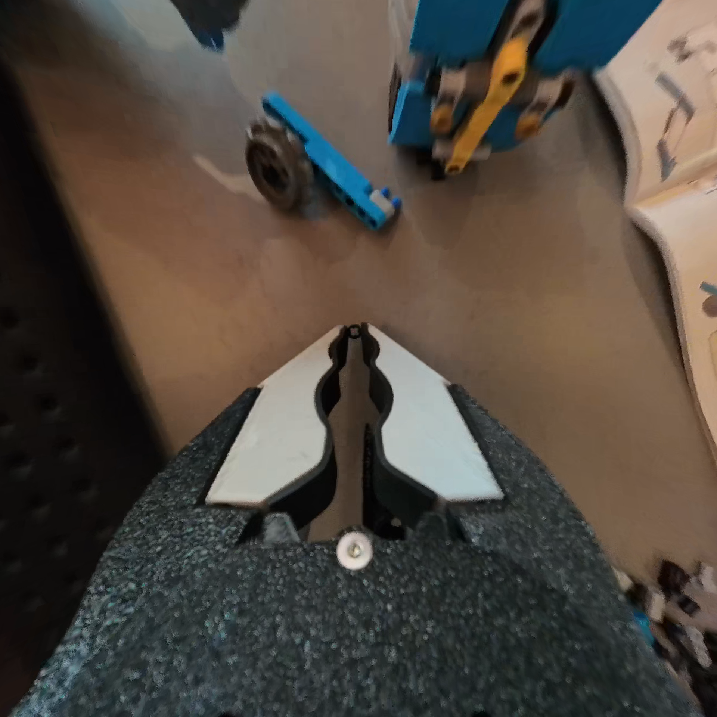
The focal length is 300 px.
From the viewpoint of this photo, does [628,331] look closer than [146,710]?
No

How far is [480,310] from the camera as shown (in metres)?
0.175

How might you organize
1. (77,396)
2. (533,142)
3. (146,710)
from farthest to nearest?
1. (533,142)
2. (77,396)
3. (146,710)

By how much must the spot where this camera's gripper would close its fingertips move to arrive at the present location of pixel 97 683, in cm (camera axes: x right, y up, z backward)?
(-3.3, -5.7, 11.4)

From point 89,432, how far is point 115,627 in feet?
0.466

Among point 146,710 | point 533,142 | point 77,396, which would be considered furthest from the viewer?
point 533,142

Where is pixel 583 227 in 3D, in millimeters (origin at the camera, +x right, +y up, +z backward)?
(131, 76, -175)

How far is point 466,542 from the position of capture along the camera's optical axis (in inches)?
2.24

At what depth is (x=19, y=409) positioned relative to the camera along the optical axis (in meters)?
0.145

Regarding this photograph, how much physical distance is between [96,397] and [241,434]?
126mm

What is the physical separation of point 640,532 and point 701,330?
0.126 m

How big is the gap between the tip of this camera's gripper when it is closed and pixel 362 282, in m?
0.034

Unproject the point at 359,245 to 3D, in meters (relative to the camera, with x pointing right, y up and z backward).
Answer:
(0.001, 0.064, -0.170)

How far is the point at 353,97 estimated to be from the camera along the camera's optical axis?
0.164 metres

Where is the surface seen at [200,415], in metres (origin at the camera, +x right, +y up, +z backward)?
(-0.089, -0.032, -0.171)

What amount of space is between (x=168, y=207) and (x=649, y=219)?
0.264 meters

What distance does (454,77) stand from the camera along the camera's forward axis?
9.7 cm

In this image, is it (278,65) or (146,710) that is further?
(278,65)

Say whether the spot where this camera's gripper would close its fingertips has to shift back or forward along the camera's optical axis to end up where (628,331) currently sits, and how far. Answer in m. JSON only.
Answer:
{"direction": "forward", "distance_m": 0.027}

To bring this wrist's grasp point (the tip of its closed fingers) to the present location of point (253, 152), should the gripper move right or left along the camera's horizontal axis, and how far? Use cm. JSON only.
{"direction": "left", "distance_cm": 4.8}

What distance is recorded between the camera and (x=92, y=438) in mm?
150

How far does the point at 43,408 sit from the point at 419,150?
235 millimetres

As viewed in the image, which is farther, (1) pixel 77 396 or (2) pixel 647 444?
(2) pixel 647 444

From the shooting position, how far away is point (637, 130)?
0.511 ft

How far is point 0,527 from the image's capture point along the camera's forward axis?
0.147 metres

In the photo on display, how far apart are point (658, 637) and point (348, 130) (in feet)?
1.164

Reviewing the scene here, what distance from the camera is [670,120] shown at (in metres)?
0.155
